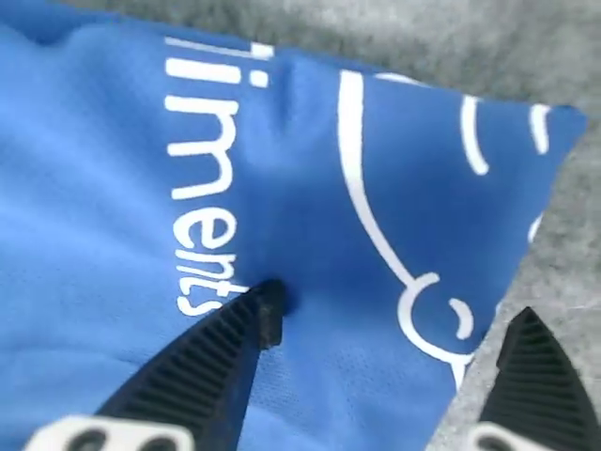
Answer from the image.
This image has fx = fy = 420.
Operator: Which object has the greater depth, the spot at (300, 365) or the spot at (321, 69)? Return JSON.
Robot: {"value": "spot at (300, 365)"}
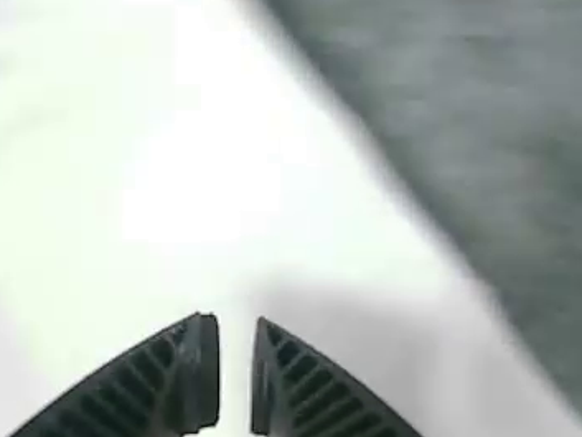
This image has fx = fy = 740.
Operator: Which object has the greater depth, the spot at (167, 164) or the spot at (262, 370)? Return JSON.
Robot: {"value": "spot at (167, 164)"}
